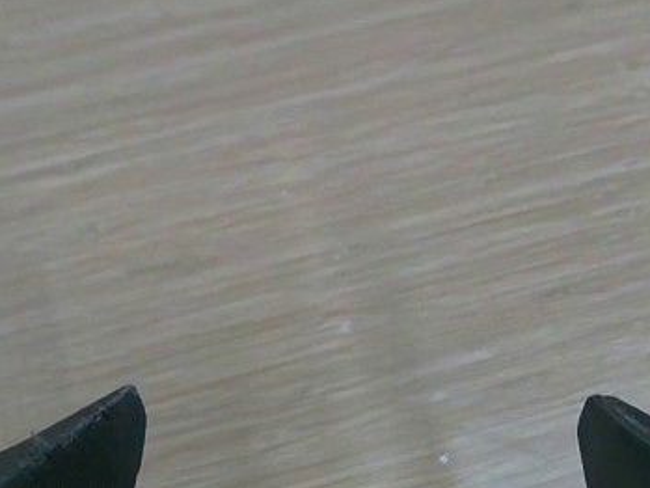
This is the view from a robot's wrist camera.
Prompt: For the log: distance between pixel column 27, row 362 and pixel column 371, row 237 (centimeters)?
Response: 16.1 cm.

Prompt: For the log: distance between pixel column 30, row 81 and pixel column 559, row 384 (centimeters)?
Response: 28.7 cm.

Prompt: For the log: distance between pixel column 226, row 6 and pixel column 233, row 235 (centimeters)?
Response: 12.1 cm.

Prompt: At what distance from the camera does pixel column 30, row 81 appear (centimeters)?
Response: 37.3 cm.

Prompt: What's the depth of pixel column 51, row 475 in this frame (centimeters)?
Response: 10.7 cm.

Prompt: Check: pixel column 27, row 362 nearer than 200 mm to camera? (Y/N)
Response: N.

